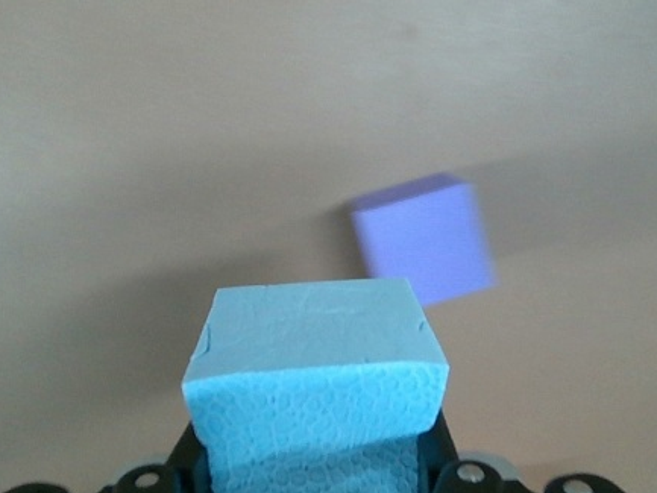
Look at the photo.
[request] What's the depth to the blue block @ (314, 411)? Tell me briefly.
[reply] Roughly 13.2 cm.
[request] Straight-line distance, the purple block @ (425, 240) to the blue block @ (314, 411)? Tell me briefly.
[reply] Around 19.3 cm, point to point.
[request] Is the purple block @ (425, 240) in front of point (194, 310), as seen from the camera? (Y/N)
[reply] Y.
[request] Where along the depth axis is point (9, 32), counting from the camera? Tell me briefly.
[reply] About 33.8 cm from the camera.
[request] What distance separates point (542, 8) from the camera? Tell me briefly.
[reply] Approximately 34.2 cm.
